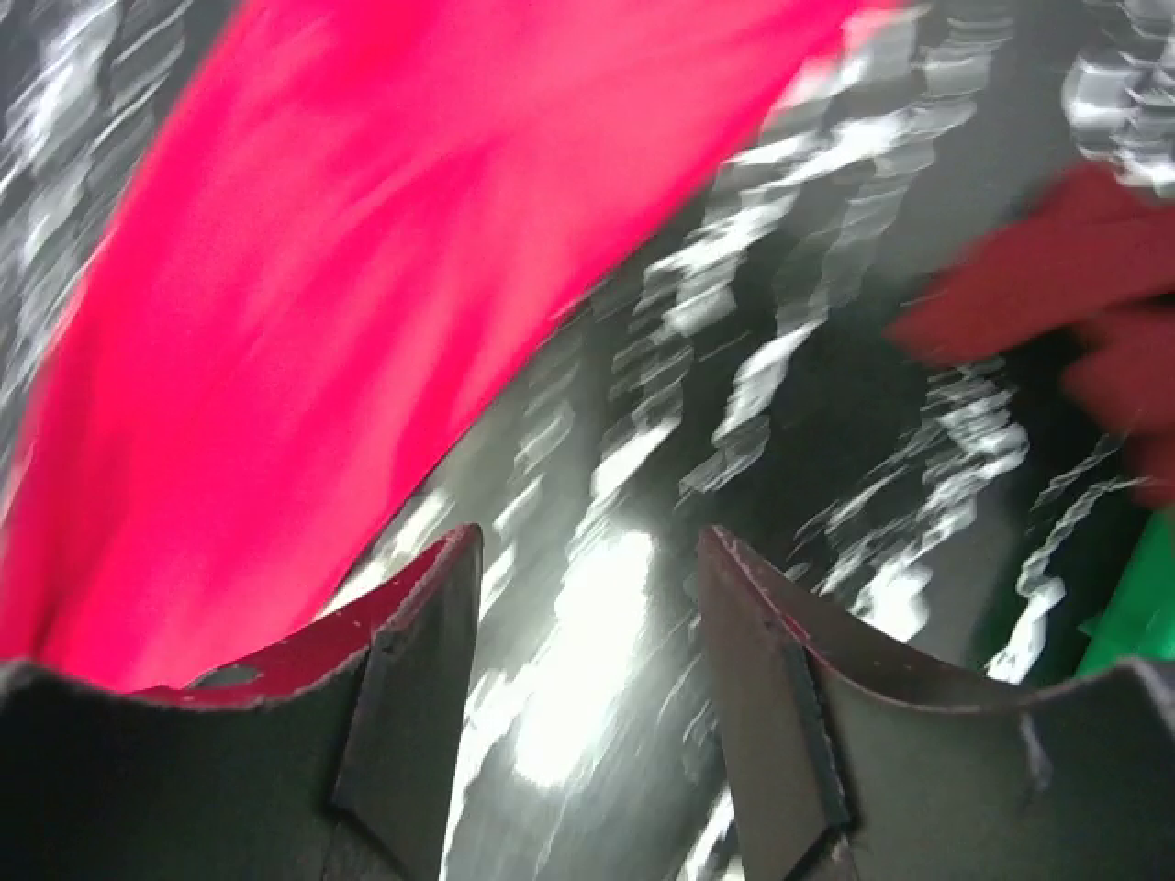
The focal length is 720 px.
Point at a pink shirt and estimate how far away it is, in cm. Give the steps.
Pixel: (368, 276)
Edge pixels: (190, 85), (504, 383)
Size in pixels = √((504 − 190)² + (383 − 85)²) = 433 px
True size ≈ 20.0 cm
Distance = focal length × true size ÷ size in pixels = 720 × 20.0 ÷ 433 = 33.3 cm
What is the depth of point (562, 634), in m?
0.316
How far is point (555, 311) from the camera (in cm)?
30.4
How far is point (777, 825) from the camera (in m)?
0.089
